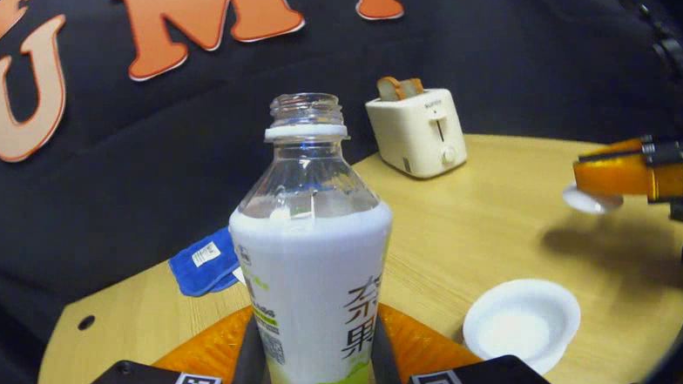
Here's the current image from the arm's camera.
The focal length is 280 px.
Is distance camera to the surface at (451, 156) smaller than 20 centimetres? Answer yes or no. Answer: no
Tell me if the surface at (486, 64) is nearer to the camera than 26 centimetres. Answer yes or no. Answer: no
So which is further, the surface at (461, 285) or the surface at (155, 293)? Answer: the surface at (155, 293)
Quick one: depth of the surface at (508, 119) in centimetres? Write numbers in words. Answer: fifty-two centimetres
